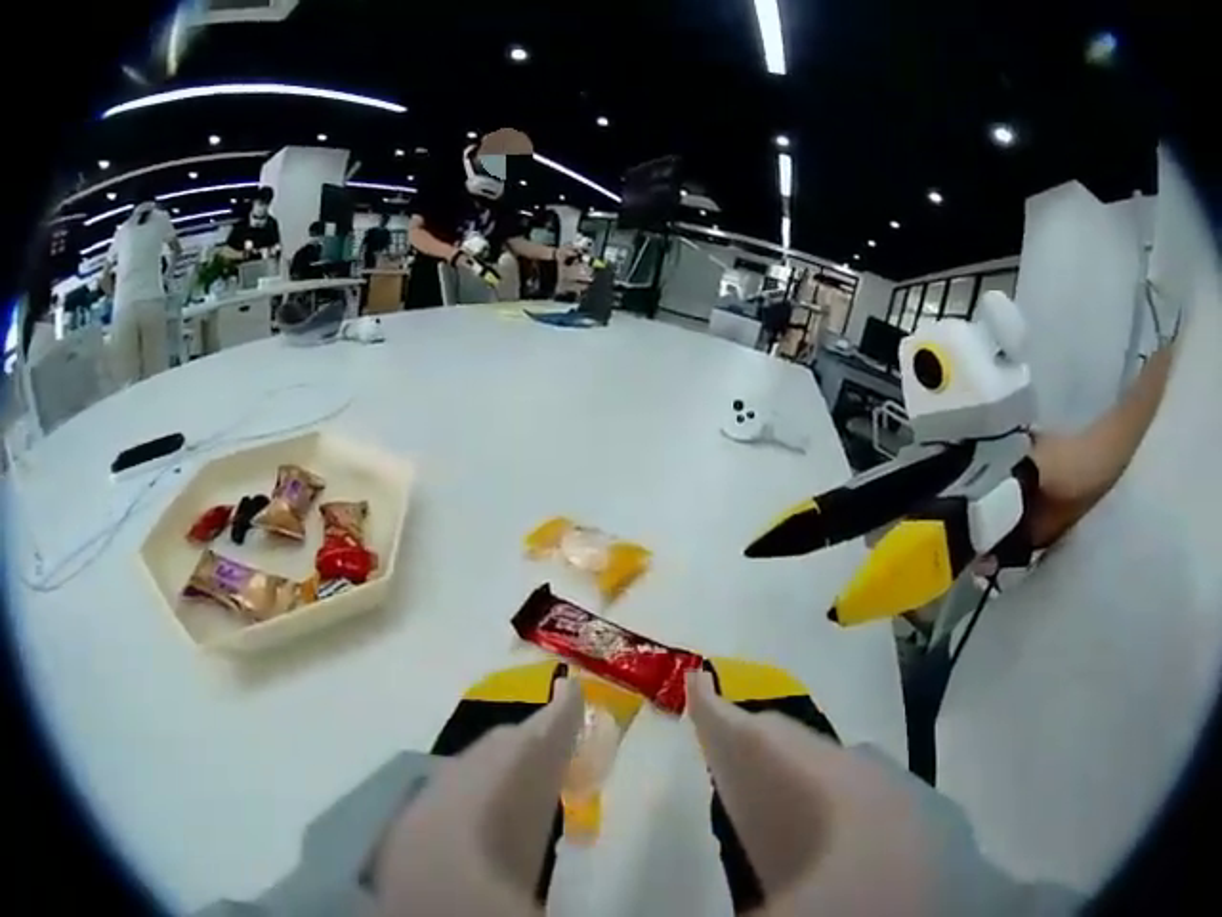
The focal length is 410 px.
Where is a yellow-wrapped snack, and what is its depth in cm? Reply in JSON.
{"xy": [587, 549], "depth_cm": 23.9}
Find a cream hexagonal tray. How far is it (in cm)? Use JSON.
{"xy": [358, 472], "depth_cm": 25.8}
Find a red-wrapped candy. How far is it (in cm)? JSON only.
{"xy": [646, 667], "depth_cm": 17.7}
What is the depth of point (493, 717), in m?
0.073
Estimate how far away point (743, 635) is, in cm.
21.9
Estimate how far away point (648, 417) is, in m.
0.520
